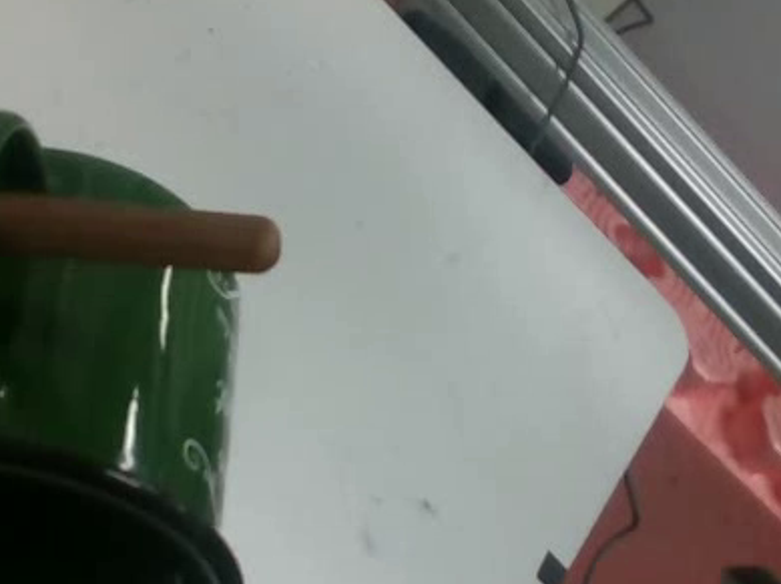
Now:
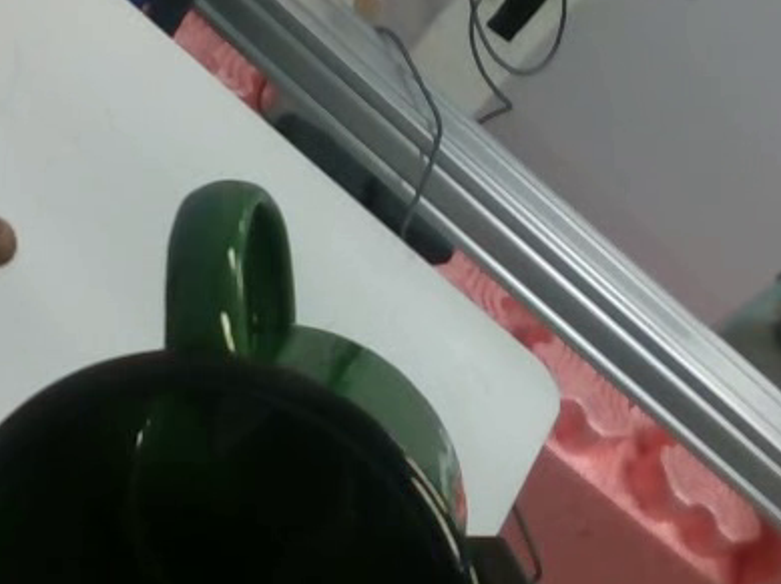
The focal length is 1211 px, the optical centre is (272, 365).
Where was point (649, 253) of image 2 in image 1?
[778, 191]
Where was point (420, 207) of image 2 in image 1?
[550, 126]
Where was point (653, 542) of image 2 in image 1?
[744, 494]
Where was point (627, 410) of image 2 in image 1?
[733, 353]
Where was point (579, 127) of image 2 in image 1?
[721, 49]
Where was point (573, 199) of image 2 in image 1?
[704, 126]
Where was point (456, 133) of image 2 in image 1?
[596, 46]
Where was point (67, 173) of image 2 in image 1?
[193, 62]
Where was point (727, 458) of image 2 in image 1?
out of view
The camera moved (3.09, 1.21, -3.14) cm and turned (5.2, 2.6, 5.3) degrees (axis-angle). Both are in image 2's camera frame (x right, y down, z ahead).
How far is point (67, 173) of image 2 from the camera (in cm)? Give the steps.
Same point in image 1: (193, 62)
Lens distortion: small
Corrected for the turn = (193, 62) rotated by (-5.2, -2.6, -5.3) degrees = (117, 186)
Shift in x = 117 - 67 = 50 px
Pixels from centre = 117 - 272 = -155 px
Depth = (focal length * move right - pixels from centre * move ahead) / shift = (1211 * 3.09 - (-155) * (-3.14)) / 50 = (3741.99 - 486.7) / 50 = 3255.29 / 50 = 65.1 cm
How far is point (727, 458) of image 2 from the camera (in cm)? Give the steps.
Same point in image 1: out of view, so can't triangulate
Estimated depth ≈ 95.5 cm
